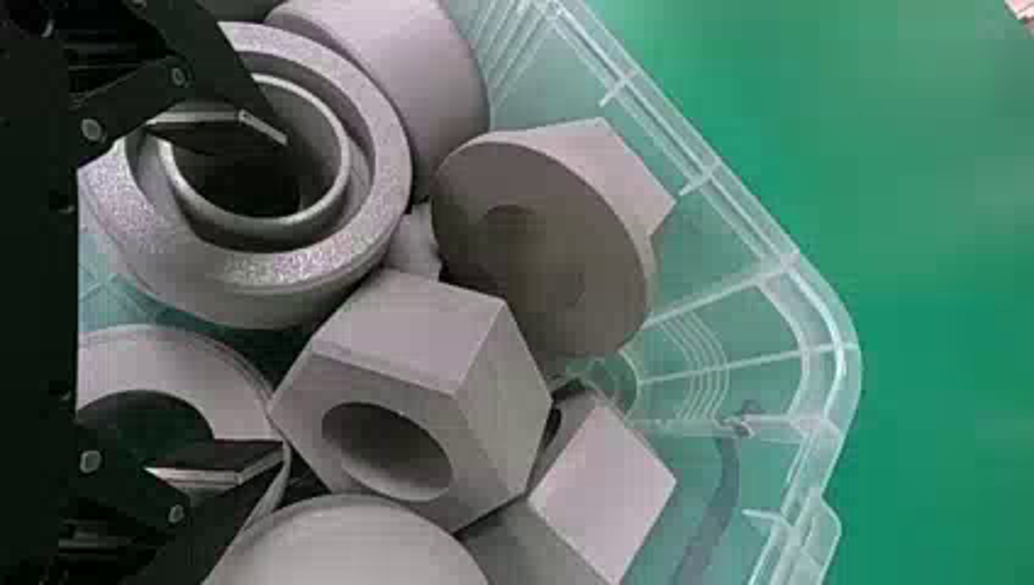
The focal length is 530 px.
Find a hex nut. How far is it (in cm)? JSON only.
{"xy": [388, 352], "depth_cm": 16.5}
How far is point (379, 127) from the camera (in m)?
0.184
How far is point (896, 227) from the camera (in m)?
0.491
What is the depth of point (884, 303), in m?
0.452
